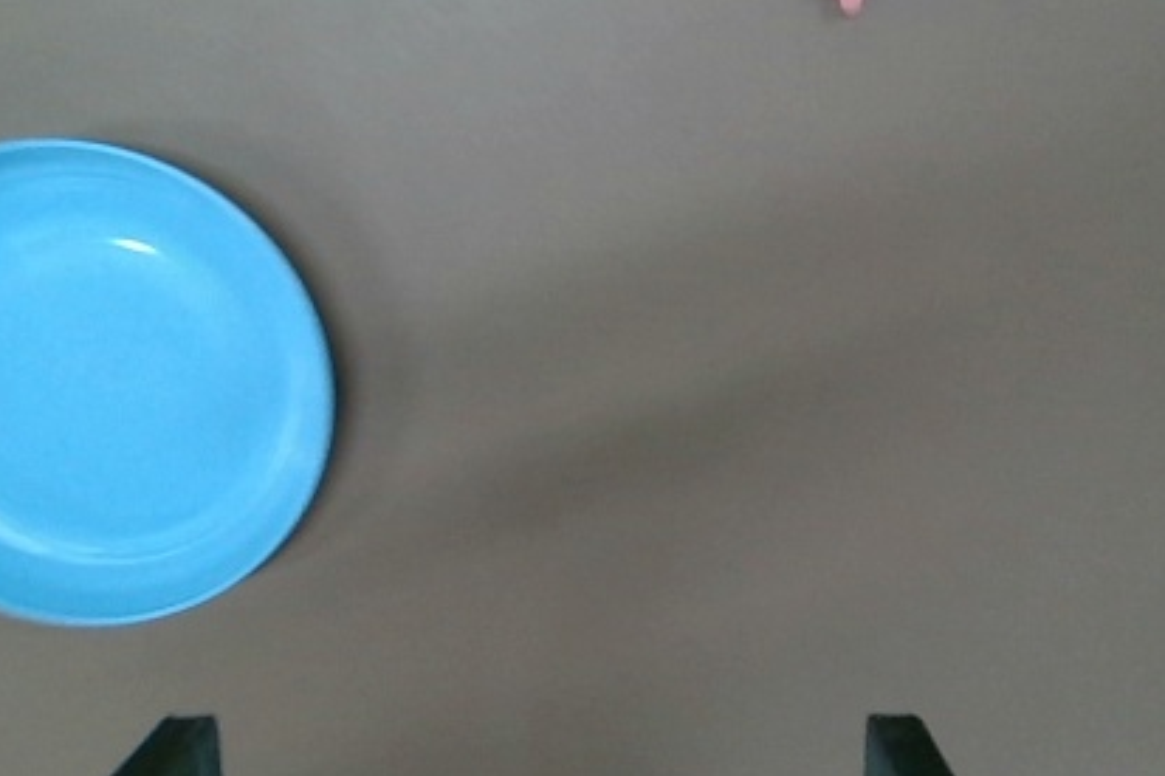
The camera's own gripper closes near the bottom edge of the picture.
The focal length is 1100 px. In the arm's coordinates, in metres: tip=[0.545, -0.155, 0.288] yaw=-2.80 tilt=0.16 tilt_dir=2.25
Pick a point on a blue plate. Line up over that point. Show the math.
Blue plate: pixel (71, 396)
Spot straight below the gripper: (550, 304)
Gap right in the picture: about -0.196 m
Gap up in the picture: about -0.031 m
Picture right, in the arm's axes = (cos(yaw), sin(yaw)) = (cos(-2.80), sin(-2.80)) = (-0.942, -0.335)
Picture up, in the arm's axes = (-sin(yaw), cos(yaw)) = (0.335, -0.942)
Move = gap right * picture right + gap up * picture up = -0.196 * (-0.942, -0.335) + (-0.031) * (0.335, -0.942) = (0.174, 0.095) m
New position = tip + move = (0.545, -0.155) + (0.174, 0.095) = (0.719, -0.060) m
Distance to move = sqrt(0.174^2 + 0.095^2) = 0.198 m
Lined up before the move (within 0.02 m)? 0.198 >= 0.02, so no
